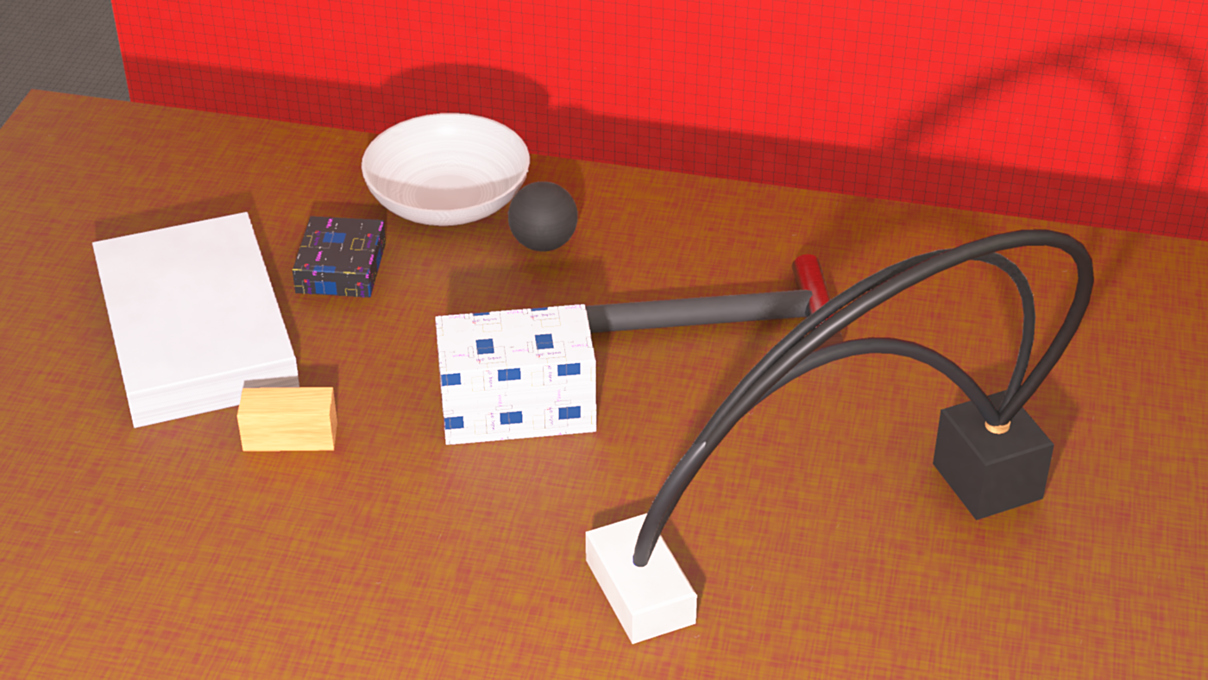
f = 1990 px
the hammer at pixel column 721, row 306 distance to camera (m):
1.81
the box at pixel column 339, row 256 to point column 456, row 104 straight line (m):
0.49
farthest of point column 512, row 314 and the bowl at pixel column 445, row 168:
bowl at pixel column 445, row 168
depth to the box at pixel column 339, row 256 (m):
1.86
